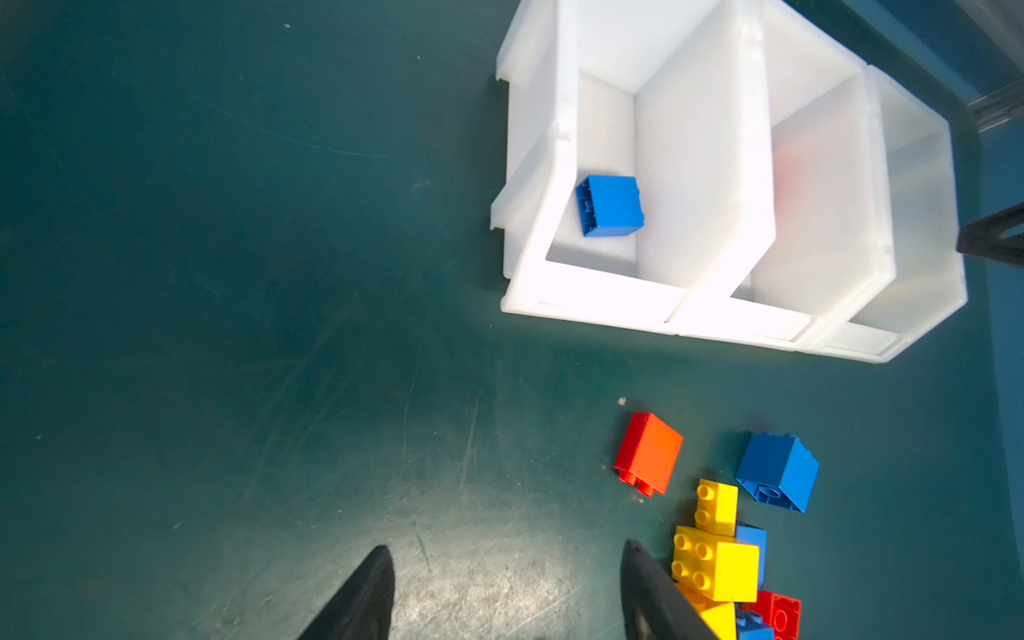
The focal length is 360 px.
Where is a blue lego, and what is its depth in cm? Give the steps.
Location: (779, 471)
Endpoints: (768, 504), (789, 434)
Apparent size = √((789 − 768)² + (504 − 434)²) = 73 px
Physical size ≈ 5.2 cm
Distance = focal length × physical size ÷ apparent size = 360 × 5.2 ÷ 73 = 25.6 cm
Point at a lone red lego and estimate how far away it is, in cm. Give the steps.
Location: (648, 451)
Endpoints: (621, 444), (675, 464)
Apparent size = √((675 − 621)² + (464 − 444)²) = 58 px
Physical size ≈ 3.6 cm
Distance = focal length × physical size ÷ apparent size = 360 × 3.6 ÷ 58 = 22.3 cm
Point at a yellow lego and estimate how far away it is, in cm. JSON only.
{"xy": [715, 559], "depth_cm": 21.6}
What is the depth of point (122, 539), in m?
0.140
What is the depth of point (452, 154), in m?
0.206
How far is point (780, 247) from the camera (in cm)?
27.3
